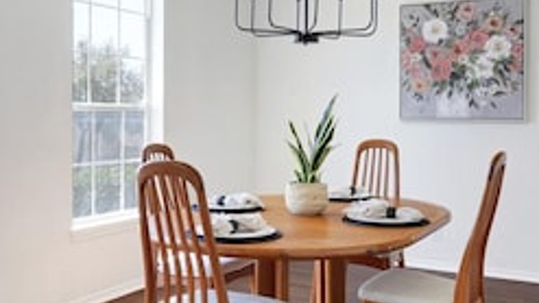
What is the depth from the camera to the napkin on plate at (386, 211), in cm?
285.2
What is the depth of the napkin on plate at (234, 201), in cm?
300.0
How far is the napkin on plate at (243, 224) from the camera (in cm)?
251.2
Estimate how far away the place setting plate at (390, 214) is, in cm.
274.8
